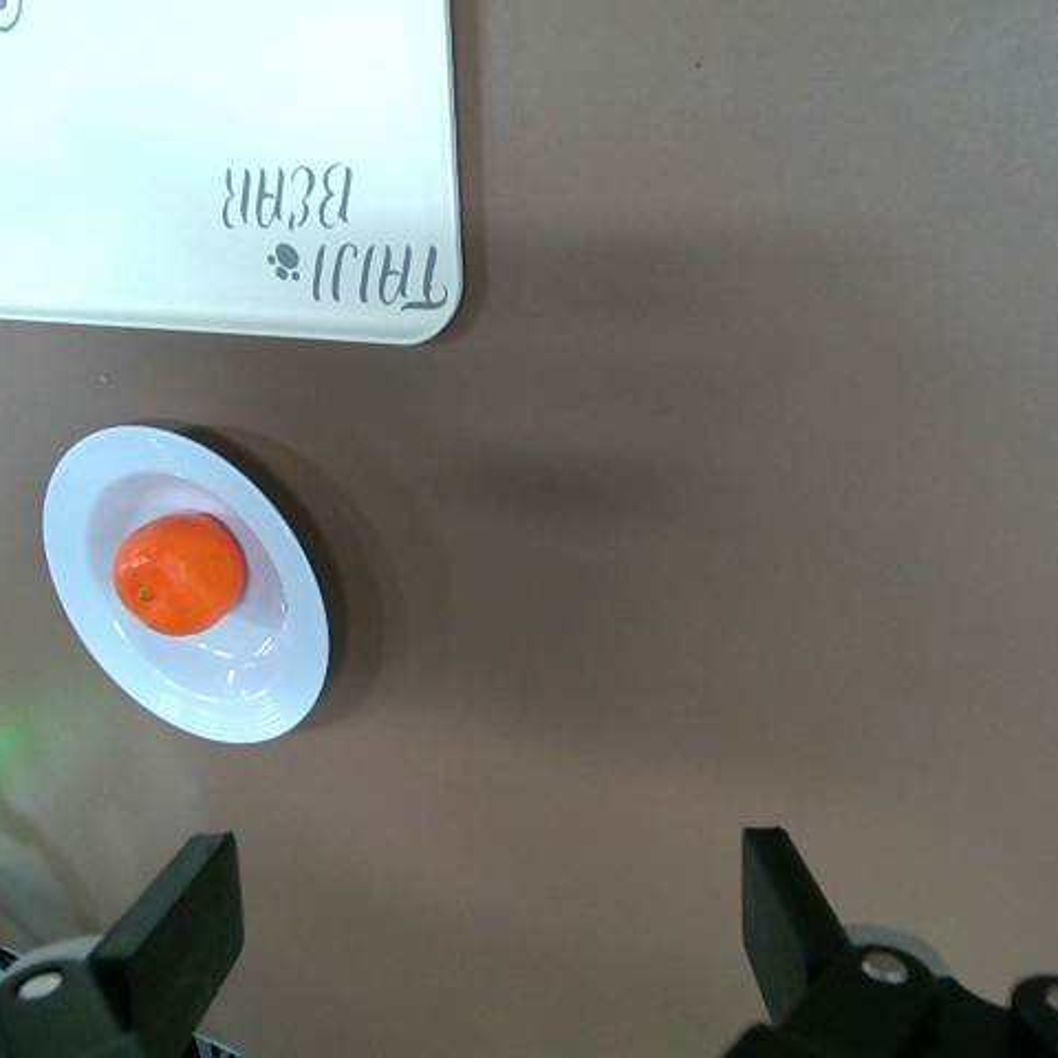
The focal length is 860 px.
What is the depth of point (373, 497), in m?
0.49
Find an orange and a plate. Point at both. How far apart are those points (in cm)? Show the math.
Orange: at (181, 574), depth ≈ 49.4 cm
Plate: at (82, 474), depth ≈ 52.2 cm
Difference across the image ≈ 9.5 cm
Depth difference = 52.2 - 49.4 = 2.8 cm
Total distance = √(difference across the image² + depth difference²) = √(9.5² + 2.8²) = 9.9 cm
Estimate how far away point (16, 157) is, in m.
0.49
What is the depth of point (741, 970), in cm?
52.4
